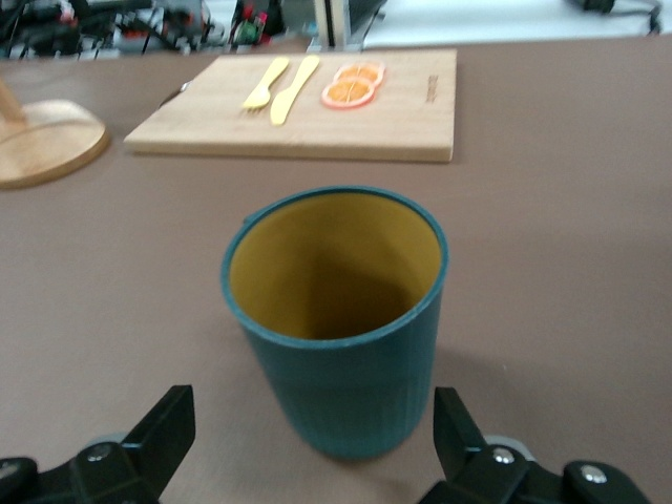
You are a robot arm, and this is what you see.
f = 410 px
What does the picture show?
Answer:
A teal cup with a yellow inside stands on a brown table in front of a gripper, with a wooden board holding a yellow fork, a yellow knife and orange slices behind it.
What's the distance from my viewpoint to point x=245, y=295?
Answer:
156 millimeters
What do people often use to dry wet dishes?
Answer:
A dish towel
Of the two, the cup at pixel x=341, y=347 and point x=274, y=378, which is closest to the camera?
Answer:
The cup at pixel x=341, y=347
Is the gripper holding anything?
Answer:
No, the gripper's jaws are open and don't appear to be holding anything.
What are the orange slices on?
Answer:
They are on a wooden cutting board, next to a yellow knife.
